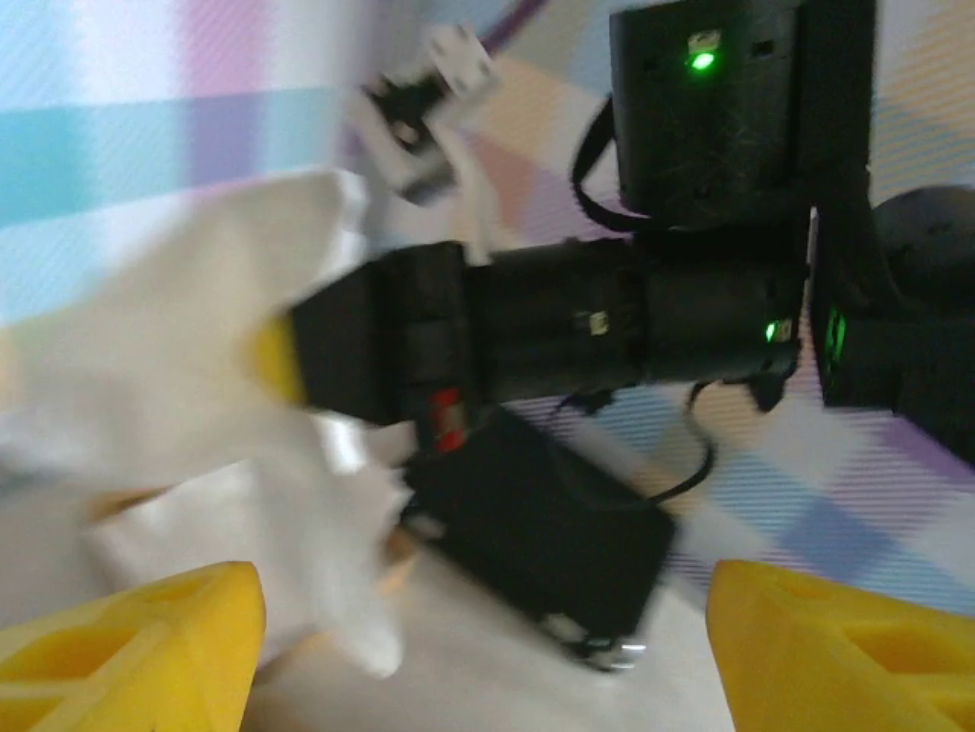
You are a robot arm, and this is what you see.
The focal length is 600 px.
Prompt: Robot, how far are your fingertips from the blurred napkin at <183, 321>?
1. 339 mm
2. 109 mm
3. 597 mm
4. 192 mm
Response: 4

